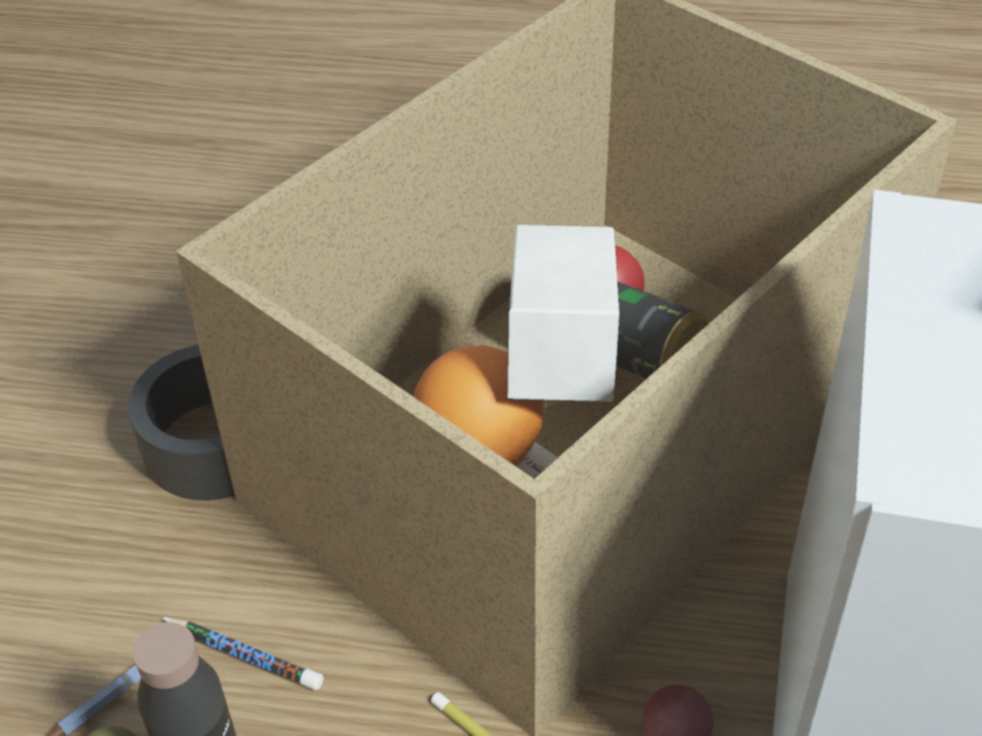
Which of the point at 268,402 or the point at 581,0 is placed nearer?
the point at 268,402

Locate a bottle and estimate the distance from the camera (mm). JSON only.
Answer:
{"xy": [178, 685], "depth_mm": 697}

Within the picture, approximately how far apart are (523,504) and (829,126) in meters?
0.379

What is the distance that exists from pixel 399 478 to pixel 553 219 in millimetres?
365

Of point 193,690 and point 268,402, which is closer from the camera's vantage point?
point 193,690

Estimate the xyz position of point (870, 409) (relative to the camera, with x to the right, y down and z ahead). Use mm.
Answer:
(151, 17, 564)

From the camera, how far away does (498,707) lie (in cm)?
81.8

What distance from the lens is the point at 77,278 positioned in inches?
42.68

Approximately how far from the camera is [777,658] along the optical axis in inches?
33.04

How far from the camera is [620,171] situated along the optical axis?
106.0cm

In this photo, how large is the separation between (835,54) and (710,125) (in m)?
0.360

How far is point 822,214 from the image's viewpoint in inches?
37.13

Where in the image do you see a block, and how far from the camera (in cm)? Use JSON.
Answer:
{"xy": [563, 313], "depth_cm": 74.1}

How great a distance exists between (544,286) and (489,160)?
20.7 centimetres

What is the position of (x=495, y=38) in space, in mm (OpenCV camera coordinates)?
(4, -303, 1298)

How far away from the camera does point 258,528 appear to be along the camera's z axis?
35.99 inches

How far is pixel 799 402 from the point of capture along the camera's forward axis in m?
0.873

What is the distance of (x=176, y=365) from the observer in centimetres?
95.3

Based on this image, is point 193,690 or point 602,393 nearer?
point 193,690
